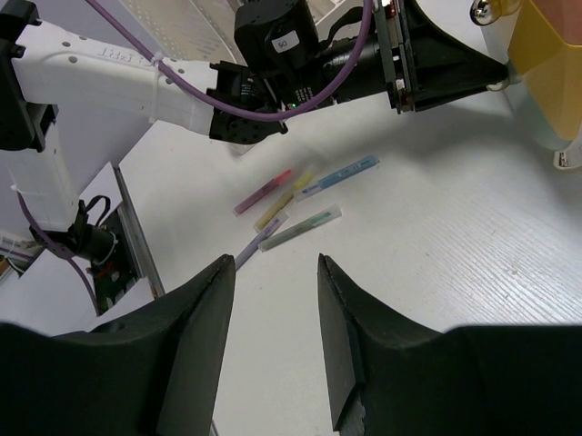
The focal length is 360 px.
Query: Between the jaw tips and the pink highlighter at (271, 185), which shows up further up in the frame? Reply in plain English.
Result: The pink highlighter at (271, 185) is further up in the frame.
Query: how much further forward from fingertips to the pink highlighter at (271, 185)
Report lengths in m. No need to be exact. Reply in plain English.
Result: The axial distance from the jaws to the pink highlighter at (271, 185) is 0.28 metres.
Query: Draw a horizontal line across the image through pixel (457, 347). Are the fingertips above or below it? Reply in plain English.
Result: The fingertips appear above pixel (457, 347) in the image.
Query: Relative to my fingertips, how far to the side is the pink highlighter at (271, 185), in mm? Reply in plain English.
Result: The lateral offset of the pink highlighter at (271, 185) from the gripper fingertips is 24 millimetres left.
